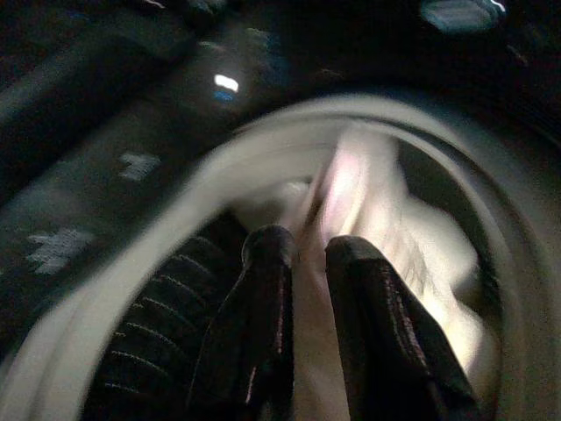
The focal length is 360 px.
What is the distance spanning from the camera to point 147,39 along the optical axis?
0.835ft

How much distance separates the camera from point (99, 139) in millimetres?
256

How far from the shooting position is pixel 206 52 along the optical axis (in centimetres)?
28.7

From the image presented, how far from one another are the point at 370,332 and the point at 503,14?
218mm

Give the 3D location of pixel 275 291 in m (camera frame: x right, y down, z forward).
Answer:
(-0.002, 0.016, 0.069)

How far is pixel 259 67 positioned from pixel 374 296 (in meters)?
0.28

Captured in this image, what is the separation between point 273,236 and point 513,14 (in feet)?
0.66

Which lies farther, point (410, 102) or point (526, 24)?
point (410, 102)

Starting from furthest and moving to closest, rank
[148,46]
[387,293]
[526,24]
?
1. [148,46]
2. [526,24]
3. [387,293]

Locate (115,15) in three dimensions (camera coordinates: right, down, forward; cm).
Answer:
(-11.2, -13.0, 23.6)

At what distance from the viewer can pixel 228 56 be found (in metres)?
0.30

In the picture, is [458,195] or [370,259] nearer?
[370,259]

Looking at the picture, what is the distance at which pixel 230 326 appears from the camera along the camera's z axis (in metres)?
0.06

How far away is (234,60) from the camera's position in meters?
0.30

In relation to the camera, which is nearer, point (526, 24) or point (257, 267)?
point (257, 267)

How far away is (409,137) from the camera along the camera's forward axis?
0.27 m

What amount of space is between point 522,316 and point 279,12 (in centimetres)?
27.5

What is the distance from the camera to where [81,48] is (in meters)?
0.23

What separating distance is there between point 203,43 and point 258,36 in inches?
1.85

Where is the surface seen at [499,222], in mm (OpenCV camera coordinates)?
(141, 8, 232)

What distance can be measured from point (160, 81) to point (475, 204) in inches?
9.78

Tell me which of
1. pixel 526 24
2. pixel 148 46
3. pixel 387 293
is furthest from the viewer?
pixel 148 46

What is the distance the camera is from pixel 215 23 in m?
0.28
